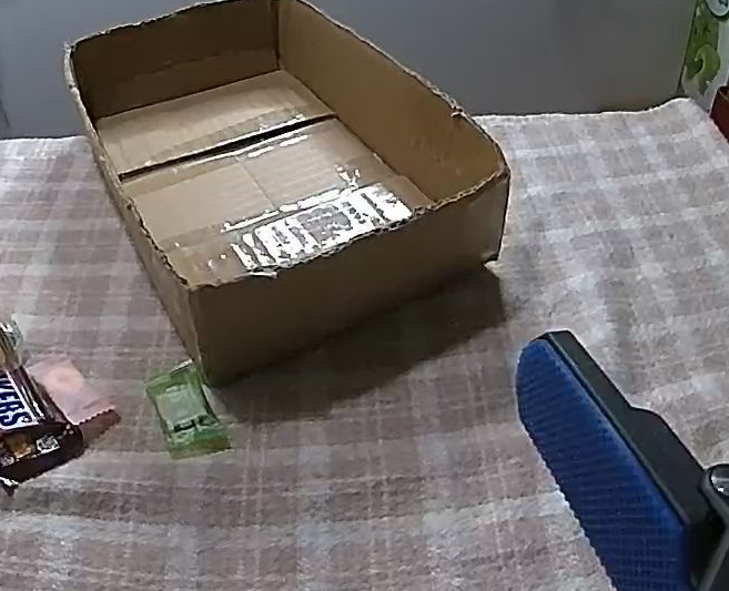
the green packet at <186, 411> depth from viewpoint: 0.28 metres.
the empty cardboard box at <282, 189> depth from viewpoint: 0.40 metres.
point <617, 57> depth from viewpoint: 0.89 metres.
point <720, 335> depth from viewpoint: 0.32 metres.
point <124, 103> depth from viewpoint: 0.44 metres.
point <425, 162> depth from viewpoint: 0.38 metres.
